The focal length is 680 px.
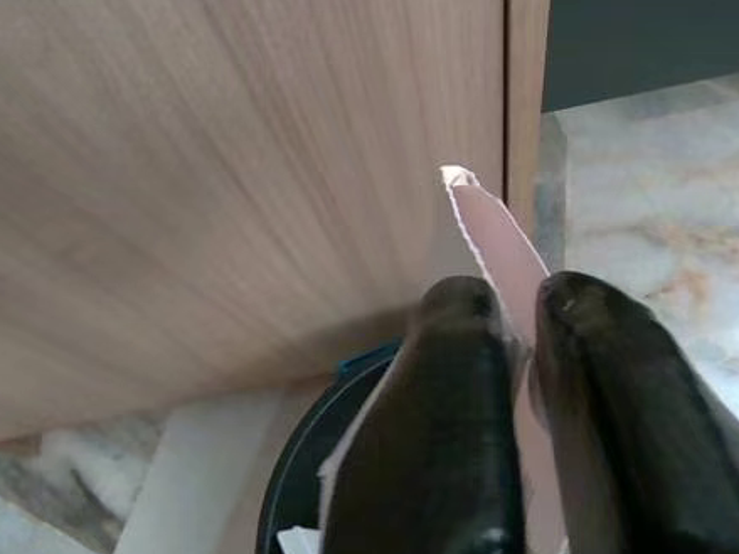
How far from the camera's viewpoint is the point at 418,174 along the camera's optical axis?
0.324m

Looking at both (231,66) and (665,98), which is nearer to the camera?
(231,66)

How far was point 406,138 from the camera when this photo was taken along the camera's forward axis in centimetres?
29.2

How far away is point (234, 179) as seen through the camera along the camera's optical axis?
29.9 centimetres

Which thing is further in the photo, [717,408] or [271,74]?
[271,74]

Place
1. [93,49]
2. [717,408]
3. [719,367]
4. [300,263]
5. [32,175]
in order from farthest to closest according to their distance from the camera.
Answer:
1. [719,367]
2. [300,263]
3. [32,175]
4. [93,49]
5. [717,408]

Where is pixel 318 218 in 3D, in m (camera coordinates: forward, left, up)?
(0.350, 0.026, 0.030)

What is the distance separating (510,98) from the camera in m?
0.274

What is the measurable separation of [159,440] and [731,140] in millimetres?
772

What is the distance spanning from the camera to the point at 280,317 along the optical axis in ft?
1.645

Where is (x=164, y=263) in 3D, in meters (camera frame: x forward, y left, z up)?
(0.372, 0.110, 0.007)

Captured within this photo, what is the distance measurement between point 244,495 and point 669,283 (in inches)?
20.84

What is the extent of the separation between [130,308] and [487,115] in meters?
0.257

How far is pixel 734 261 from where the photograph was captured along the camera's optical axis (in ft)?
2.487

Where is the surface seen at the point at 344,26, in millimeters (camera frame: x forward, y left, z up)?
(219, 9, 81)

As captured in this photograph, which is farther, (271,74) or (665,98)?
(665,98)

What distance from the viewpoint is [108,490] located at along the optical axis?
0.787 meters

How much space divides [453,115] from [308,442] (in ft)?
0.951

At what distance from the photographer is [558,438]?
0.079 metres

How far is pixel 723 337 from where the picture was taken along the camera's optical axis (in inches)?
28.83

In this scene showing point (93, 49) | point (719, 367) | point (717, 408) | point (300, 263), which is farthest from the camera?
point (719, 367)

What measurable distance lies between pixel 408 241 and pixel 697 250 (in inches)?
20.23
